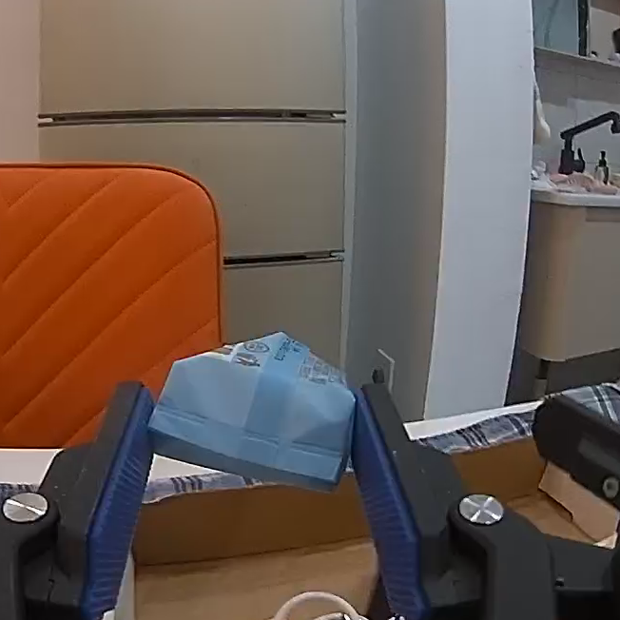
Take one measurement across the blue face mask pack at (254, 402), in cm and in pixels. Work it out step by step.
True span ≈ 3.8 cm
Edge pixels: (166, 380), (350, 427)
Span in the image = √((350 − 166)² + (427 − 380)²) = 190 px
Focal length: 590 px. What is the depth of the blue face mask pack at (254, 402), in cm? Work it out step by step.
Distance = focal length × true span / span in the image = 590 × 3.8 / 190 = 11.8 cm
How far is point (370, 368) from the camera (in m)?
1.50
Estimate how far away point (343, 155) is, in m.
1.00
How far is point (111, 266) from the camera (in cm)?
41.1
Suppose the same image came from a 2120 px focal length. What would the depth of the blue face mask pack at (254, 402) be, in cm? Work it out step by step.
Distance = focal length × true span / span in the image = 2120 × 3.8 / 190 = 42.4 cm
